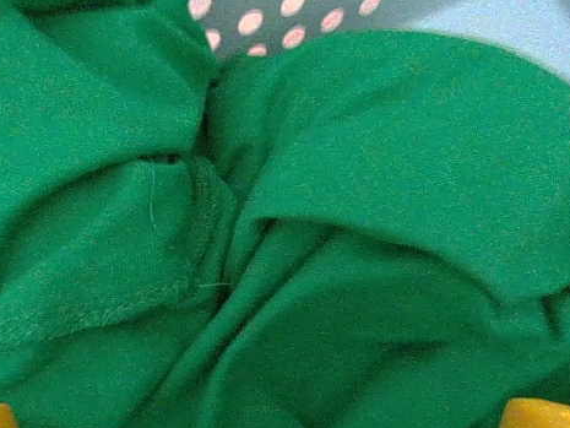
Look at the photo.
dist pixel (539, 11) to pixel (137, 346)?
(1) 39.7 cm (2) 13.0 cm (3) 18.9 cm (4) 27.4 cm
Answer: 3
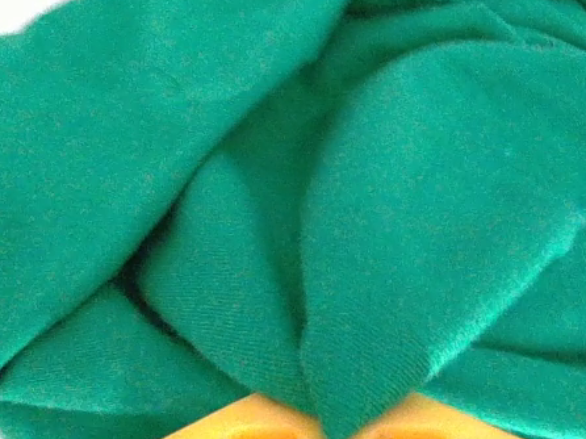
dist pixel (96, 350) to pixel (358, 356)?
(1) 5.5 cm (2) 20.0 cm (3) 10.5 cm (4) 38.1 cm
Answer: 1
